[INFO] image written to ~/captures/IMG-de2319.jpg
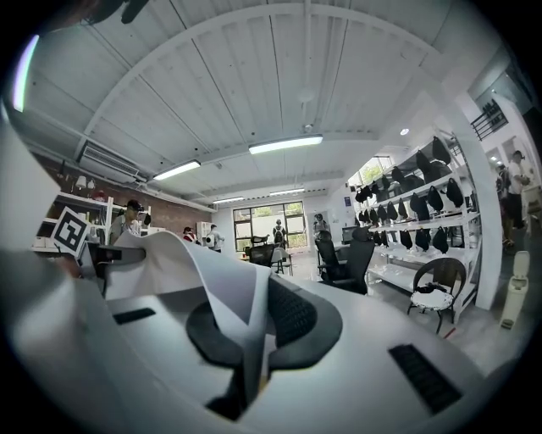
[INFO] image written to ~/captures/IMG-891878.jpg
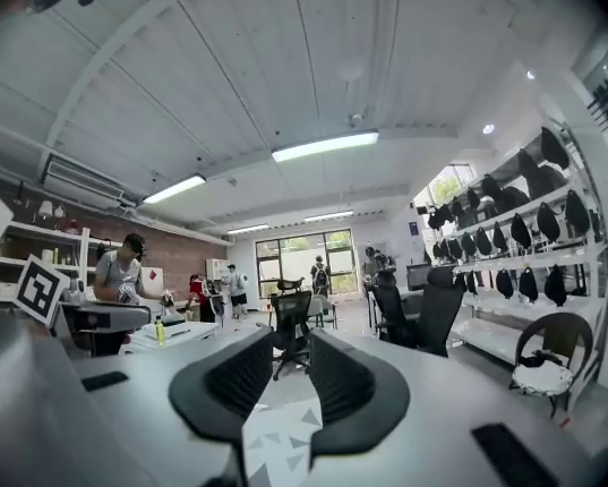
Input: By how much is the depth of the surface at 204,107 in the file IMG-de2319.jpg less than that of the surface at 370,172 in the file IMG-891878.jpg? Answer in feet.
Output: 5.2 feet
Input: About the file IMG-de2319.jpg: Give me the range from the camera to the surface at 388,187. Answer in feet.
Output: 4.7 feet
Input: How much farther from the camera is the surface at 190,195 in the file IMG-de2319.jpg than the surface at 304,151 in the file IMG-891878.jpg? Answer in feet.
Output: 8.6 feet
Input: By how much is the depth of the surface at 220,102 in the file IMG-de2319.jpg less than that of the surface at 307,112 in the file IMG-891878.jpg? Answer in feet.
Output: 1.0 feet
